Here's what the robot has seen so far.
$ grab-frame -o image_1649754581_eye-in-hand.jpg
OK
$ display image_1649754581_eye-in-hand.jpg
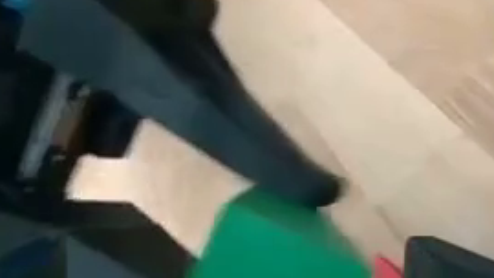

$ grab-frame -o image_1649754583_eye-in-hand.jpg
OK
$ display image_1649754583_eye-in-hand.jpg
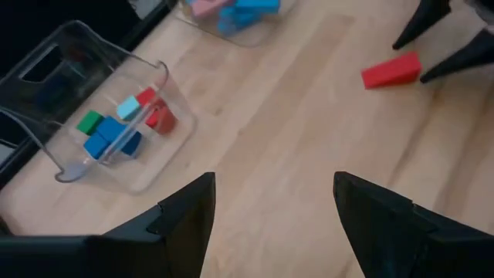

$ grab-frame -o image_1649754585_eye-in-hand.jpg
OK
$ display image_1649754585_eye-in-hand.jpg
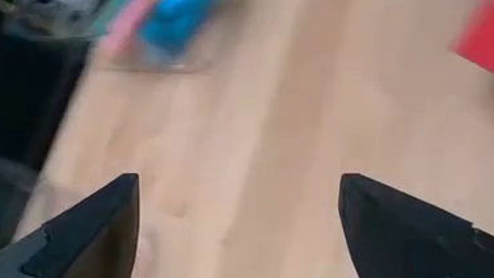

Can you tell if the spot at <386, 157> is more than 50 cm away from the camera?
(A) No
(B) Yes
A
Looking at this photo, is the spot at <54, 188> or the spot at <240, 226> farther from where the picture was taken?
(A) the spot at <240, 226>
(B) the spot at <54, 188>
B
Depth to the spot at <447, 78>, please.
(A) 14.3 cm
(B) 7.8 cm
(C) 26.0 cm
C
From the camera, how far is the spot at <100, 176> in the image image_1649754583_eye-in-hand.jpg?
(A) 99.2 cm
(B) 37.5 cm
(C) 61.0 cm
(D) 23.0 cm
B
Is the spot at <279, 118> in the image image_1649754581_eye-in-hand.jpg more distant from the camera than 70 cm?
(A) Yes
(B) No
B
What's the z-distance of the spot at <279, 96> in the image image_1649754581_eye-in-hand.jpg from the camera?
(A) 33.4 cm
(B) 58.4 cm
A
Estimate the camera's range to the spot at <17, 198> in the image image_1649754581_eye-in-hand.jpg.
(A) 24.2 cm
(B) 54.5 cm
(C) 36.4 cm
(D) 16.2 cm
D
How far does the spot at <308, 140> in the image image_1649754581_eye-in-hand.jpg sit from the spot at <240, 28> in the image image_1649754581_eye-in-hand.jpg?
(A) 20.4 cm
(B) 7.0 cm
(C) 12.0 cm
C
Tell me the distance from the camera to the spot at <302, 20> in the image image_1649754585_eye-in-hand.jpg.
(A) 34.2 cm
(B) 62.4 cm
A
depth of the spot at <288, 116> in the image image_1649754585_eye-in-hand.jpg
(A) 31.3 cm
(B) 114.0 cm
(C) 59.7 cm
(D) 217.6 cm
A
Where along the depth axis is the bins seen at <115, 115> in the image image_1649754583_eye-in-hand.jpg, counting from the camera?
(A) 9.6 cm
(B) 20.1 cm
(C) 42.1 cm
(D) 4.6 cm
C
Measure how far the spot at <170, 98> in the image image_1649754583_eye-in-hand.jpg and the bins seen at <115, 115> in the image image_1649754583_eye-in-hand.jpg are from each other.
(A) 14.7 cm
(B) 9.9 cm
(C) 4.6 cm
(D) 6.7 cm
B
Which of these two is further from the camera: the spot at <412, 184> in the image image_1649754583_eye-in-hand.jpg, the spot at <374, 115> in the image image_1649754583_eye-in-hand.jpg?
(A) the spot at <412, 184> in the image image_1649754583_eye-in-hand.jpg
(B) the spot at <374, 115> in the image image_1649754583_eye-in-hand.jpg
B
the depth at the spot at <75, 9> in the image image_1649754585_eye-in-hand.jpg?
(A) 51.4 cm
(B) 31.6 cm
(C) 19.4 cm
A
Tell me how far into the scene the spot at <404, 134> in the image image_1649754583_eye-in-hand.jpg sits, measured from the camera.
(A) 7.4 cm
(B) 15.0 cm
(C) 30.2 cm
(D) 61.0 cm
C
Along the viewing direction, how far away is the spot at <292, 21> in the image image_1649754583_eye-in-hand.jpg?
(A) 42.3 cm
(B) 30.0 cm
A
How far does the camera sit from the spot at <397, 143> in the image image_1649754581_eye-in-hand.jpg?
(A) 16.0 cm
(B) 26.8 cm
B
